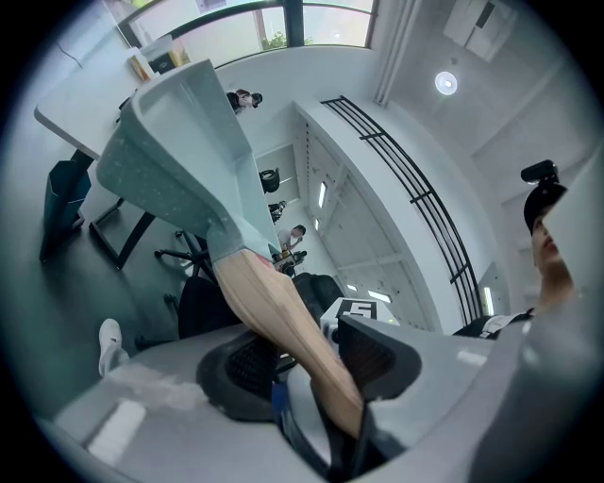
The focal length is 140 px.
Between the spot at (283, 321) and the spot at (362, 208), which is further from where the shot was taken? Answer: spot at (362, 208)
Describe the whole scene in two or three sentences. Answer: A fisheye view shows a bright, white-walled indoor space with tables, chairs and a black railing higher up. In the foreground, a gripper with black pads holds the tan, wood-like end of an object with a large pale blue-green scoop-shaped part. A person in a black cap is partly visible at the right, and other people are in the background.
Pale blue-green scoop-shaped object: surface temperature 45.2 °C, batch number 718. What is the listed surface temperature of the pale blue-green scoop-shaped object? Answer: 45.2 °C
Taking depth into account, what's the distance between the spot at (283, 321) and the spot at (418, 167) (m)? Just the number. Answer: 3.25
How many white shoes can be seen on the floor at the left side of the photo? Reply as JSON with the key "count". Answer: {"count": 1}
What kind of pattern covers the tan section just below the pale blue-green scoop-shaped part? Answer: Wood grain-like streaks
